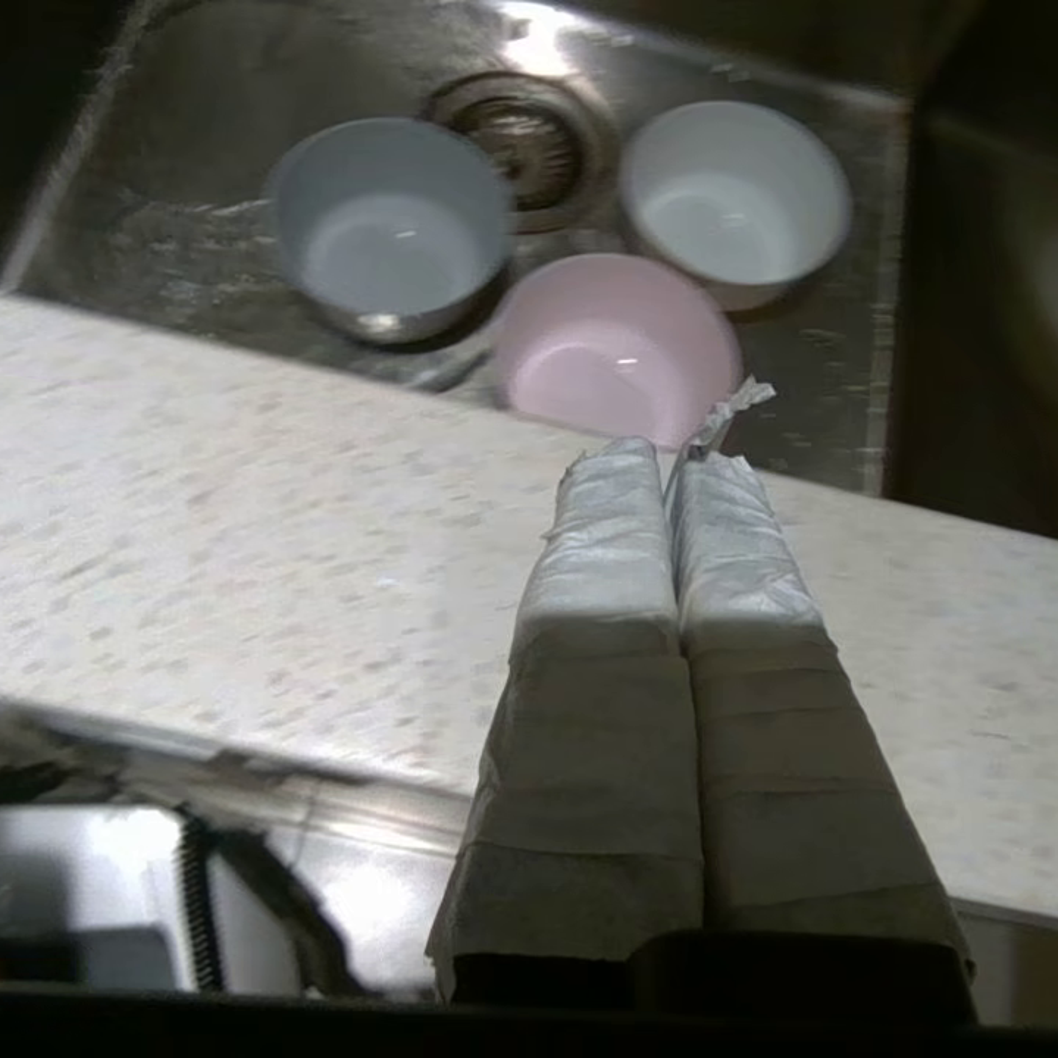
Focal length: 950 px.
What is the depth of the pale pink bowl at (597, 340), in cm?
50.7
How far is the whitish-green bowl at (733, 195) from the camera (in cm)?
56.4
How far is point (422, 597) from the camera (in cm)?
23.2
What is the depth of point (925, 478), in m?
0.474
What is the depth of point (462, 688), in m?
0.225
